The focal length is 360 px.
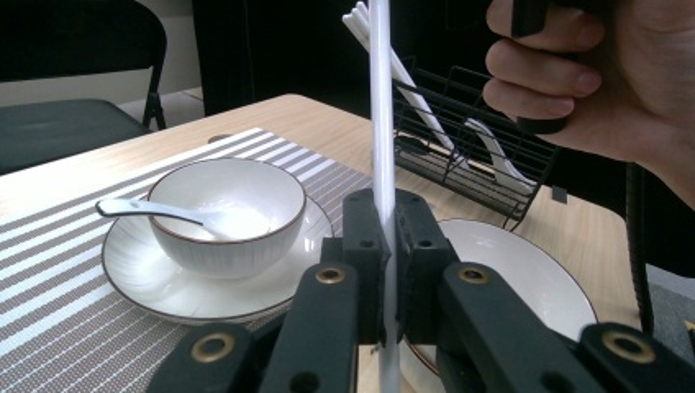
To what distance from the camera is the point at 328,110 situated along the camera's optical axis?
2.177 feet

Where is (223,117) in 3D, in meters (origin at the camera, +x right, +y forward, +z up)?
(-0.200, 0.570, 0.127)

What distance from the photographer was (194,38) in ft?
6.014

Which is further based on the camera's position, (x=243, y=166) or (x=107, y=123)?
(x=107, y=123)

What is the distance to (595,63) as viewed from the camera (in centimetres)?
17.9

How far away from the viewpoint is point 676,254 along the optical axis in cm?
124.9

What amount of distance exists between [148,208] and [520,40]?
0.786 feet

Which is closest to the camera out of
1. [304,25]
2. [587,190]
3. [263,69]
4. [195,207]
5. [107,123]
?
[195,207]

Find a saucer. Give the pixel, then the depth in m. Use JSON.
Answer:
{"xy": [130, 266], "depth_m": 0.276}

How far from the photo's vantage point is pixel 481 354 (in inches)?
2.13

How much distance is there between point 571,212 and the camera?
1.602 feet

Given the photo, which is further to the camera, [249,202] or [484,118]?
[484,118]

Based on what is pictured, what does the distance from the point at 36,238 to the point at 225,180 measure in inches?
6.59

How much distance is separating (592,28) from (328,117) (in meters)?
0.510

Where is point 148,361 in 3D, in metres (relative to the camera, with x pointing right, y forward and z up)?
(-0.132, 0.233, -0.109)

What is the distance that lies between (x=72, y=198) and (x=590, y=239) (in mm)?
584

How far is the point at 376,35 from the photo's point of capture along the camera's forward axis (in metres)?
0.109

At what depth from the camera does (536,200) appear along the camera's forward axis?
1.639ft

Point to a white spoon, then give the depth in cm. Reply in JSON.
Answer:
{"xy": [154, 212], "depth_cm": 23.8}
